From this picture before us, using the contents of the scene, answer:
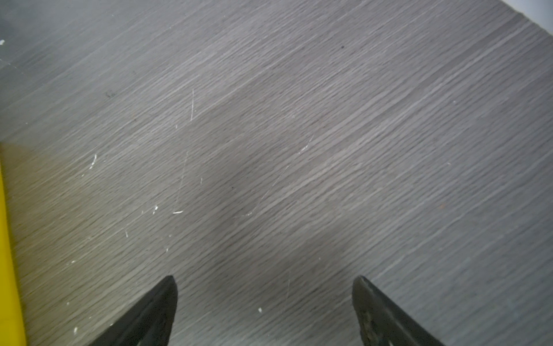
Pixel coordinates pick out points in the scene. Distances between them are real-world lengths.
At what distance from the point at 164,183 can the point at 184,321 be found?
84mm

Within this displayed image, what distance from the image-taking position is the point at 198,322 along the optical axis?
0.376ft

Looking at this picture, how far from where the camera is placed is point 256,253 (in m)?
0.120

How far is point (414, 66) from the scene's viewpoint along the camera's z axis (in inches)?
5.38

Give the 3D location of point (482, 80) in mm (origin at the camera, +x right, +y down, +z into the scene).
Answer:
(138, -55, 127)

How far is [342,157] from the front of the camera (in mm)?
127

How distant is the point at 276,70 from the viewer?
0.153 metres

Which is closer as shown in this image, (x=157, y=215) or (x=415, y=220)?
(x=415, y=220)

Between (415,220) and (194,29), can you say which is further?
(194,29)

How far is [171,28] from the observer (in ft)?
0.596

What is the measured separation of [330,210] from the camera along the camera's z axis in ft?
0.393

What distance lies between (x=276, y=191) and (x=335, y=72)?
0.094 meters

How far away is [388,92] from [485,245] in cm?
10.0

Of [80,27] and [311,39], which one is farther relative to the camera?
[80,27]

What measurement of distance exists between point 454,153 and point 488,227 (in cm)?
4.1

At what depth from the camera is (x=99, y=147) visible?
0.158m

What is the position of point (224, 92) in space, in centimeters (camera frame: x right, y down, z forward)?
(-3.8, -5.8, 15.4)
